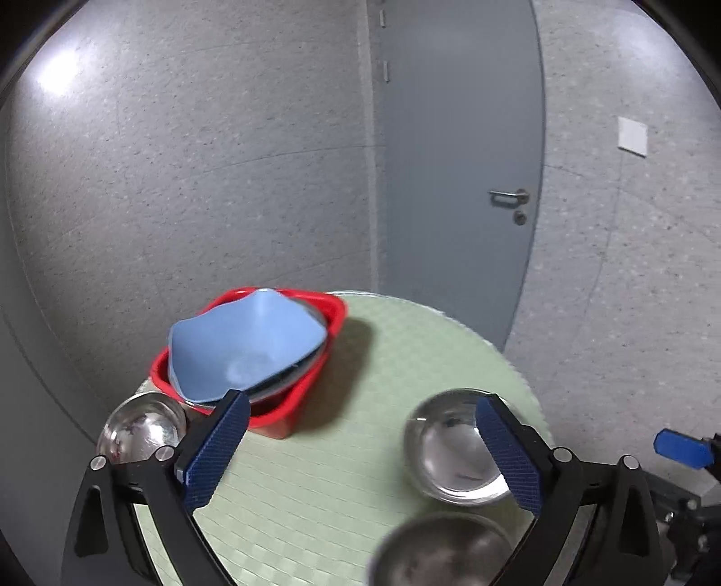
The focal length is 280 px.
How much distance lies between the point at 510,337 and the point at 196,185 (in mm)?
1464

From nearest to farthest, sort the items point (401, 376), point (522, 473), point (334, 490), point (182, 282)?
point (522, 473), point (334, 490), point (401, 376), point (182, 282)

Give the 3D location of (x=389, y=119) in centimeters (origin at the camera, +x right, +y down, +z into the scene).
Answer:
(13.1, -94.9, 111.6)

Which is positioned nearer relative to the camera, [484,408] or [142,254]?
[484,408]

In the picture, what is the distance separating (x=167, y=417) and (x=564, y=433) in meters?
1.217

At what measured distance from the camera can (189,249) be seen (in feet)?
3.576

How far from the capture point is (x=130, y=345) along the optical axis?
3.608 feet

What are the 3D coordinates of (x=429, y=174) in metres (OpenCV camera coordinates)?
(0.286, -0.591, 1.062)

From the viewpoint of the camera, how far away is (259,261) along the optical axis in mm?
1323

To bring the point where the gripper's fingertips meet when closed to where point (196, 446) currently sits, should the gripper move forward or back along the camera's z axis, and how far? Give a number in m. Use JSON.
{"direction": "back", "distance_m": 0.067}

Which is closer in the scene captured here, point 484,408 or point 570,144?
point 484,408

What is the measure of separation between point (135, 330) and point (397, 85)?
5.813 ft

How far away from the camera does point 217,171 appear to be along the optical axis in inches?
38.74

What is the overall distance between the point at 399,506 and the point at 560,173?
850 mm

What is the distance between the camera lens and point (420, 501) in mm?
184

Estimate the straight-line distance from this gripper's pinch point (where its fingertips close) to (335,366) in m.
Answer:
0.186

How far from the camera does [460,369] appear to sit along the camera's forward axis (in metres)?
0.294

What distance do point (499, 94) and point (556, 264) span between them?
1.906 feet

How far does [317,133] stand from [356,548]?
143.6 centimetres

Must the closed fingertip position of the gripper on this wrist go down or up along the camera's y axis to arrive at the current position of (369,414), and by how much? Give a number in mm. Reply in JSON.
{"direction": "down", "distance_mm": 65}

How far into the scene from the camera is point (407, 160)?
1145 millimetres

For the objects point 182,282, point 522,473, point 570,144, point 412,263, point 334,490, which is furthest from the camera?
point 412,263

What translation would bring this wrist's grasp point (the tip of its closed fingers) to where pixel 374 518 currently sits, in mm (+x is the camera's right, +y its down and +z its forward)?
(10, 130, 47)

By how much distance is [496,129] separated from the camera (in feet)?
2.255

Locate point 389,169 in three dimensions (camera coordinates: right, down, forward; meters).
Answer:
(0.137, -0.739, 1.292)

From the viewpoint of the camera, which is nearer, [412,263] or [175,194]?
[175,194]

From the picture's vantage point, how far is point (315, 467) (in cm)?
21.7
